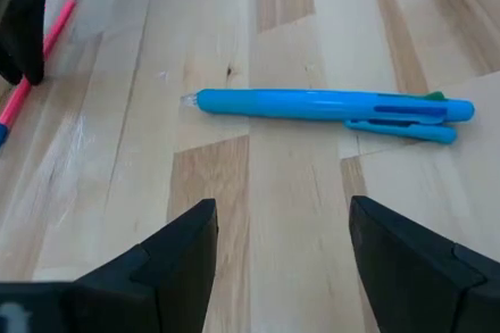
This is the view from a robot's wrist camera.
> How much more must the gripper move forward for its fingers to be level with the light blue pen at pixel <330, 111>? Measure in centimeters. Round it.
I'd say 7 cm.
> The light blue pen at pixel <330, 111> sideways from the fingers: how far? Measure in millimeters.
It's 24 mm to the right.
